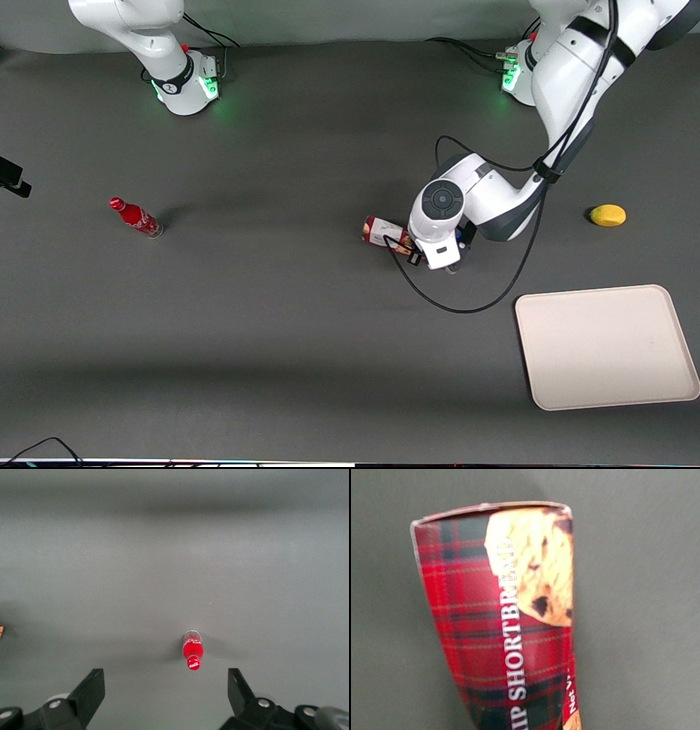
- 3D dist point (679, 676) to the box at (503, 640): 133 millimeters.
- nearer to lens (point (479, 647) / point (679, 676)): Point (479, 647).
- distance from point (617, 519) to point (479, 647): 115 millimeters.
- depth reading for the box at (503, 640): 94 millimeters.
